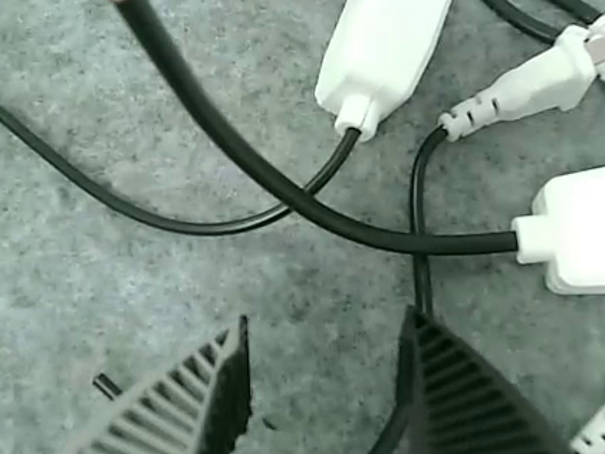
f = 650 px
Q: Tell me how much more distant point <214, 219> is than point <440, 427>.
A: 0.078 metres
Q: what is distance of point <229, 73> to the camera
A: 0.180 metres
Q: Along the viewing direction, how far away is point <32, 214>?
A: 0.168 metres
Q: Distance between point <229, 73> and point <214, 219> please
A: 0.042 metres
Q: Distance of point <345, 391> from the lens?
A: 0.161 metres
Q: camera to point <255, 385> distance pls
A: 0.160 metres
